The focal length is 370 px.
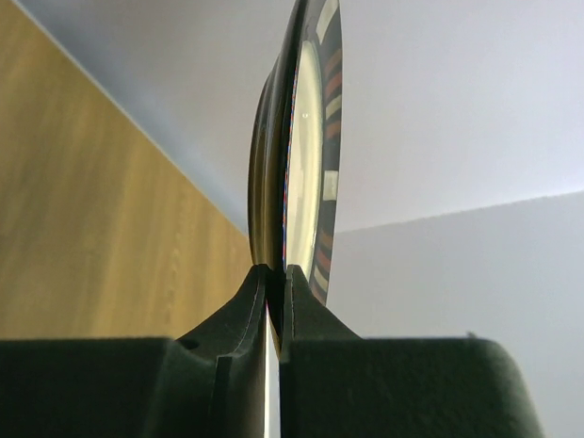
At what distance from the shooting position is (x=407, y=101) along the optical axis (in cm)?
48.4

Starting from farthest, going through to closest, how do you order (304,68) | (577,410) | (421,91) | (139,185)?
(577,410), (421,91), (139,185), (304,68)

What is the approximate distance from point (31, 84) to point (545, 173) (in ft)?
2.43

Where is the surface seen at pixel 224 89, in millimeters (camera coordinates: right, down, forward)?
(-83, -161, 459)

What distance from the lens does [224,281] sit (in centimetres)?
60.3

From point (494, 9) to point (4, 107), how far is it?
1.518ft

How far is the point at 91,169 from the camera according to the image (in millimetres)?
369

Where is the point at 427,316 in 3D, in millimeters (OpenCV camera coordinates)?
(253, 182, 687)

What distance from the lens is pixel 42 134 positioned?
1.054 ft

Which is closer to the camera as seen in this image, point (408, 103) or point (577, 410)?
point (408, 103)

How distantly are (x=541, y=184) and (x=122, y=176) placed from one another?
0.69 meters

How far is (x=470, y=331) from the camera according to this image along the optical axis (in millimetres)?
652

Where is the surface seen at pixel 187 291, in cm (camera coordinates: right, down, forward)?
(-14.0, 9.7, 49.5)

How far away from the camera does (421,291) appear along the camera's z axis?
0.71 meters

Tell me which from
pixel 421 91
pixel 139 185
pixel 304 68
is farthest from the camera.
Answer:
pixel 421 91

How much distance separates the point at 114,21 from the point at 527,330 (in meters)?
0.75

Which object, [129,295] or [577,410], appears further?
[577,410]

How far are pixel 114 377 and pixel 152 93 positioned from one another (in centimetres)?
49.1

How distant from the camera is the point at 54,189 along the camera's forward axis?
1.060ft

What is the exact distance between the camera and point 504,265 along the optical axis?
2.228 ft

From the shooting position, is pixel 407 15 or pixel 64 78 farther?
pixel 407 15

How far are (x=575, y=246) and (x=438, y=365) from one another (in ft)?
2.61

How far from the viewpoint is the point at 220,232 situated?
0.62m
